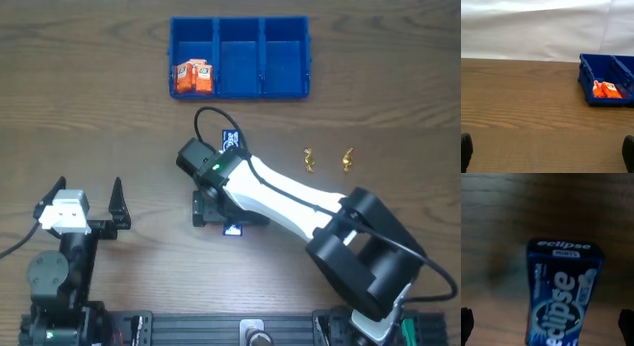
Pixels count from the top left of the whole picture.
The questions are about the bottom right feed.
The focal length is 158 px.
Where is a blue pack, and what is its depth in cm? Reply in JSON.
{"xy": [564, 299], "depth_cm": 9.0}
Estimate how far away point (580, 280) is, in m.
0.08
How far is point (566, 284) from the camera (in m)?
0.09
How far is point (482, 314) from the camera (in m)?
0.13
